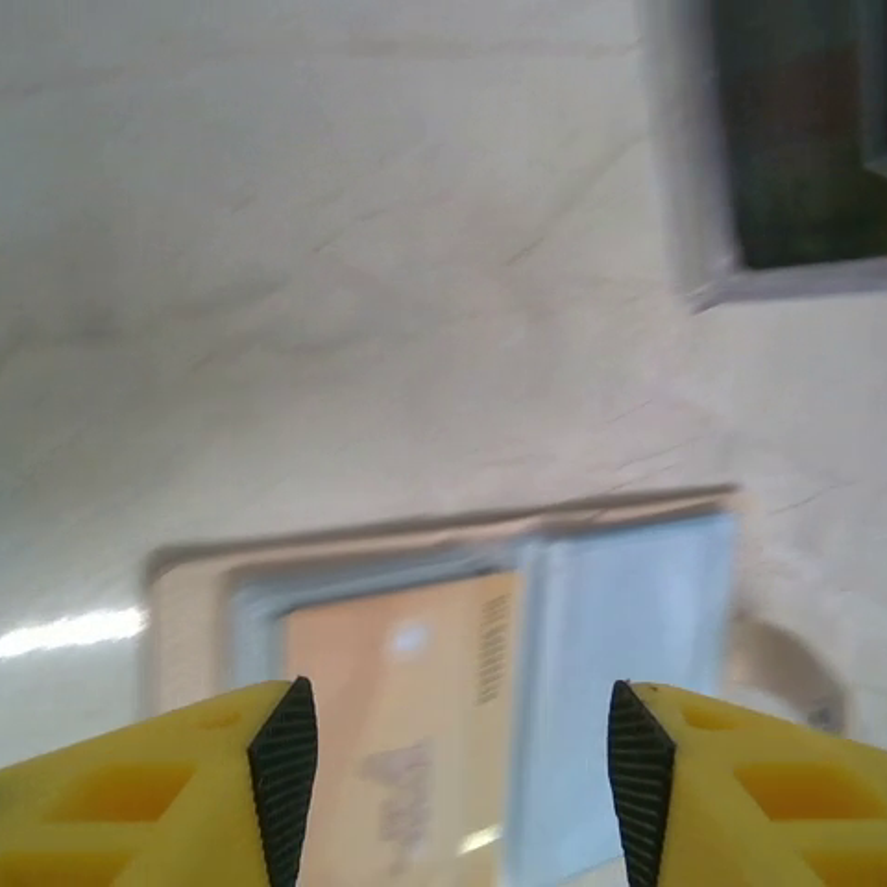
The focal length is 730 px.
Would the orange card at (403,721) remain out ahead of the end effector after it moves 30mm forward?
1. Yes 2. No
1. Yes
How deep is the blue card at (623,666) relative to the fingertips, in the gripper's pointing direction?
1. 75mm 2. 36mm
1. 75mm
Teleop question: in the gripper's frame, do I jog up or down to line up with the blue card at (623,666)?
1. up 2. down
2. down
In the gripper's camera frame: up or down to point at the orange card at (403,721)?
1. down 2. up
1. down
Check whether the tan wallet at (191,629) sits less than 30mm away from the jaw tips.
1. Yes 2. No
2. No
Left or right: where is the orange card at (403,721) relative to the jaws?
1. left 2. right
1. left
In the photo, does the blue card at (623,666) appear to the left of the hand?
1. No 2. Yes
1. No
